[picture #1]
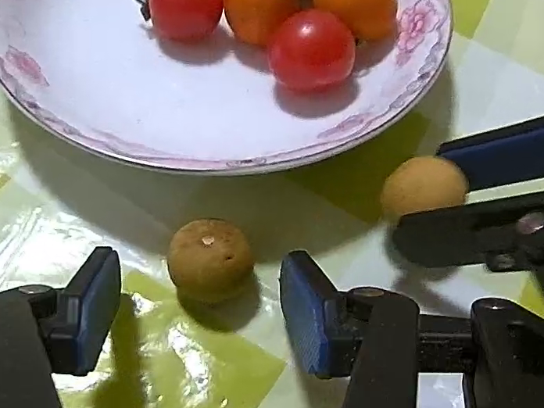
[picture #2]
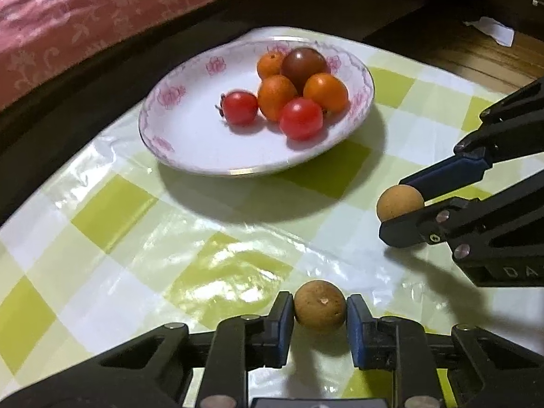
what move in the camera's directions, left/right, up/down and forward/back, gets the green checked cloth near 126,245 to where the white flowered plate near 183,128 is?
right by 1.8 centimeters, then up by 8.9 centimeters, then forward by 5.3 centimeters
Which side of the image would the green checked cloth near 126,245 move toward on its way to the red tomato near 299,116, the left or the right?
right
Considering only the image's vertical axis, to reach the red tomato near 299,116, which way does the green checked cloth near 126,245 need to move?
up
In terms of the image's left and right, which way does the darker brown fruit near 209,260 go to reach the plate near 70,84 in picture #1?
left
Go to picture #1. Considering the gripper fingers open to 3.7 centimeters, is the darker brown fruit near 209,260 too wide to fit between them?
no
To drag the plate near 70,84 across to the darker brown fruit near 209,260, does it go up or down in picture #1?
down
